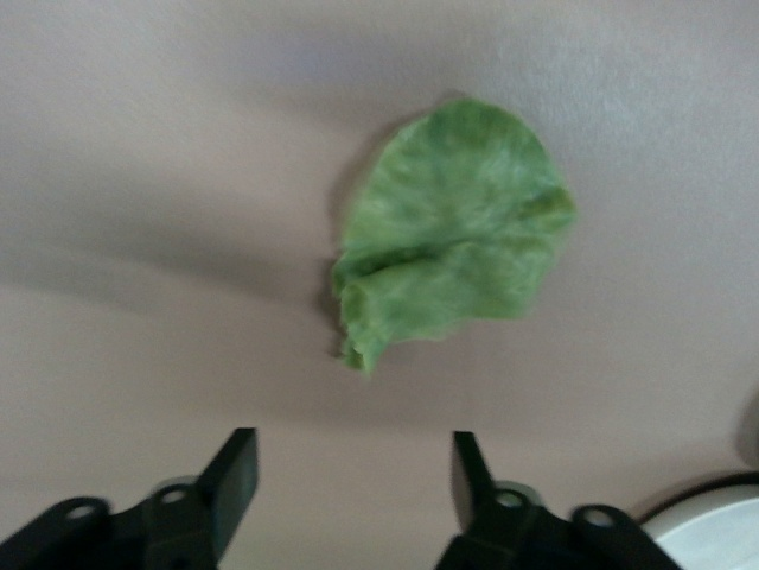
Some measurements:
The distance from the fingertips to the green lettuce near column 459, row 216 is 0.12 meters.
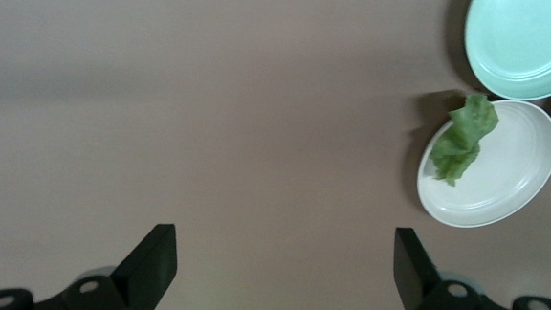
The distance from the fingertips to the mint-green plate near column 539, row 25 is 0.42 meters.
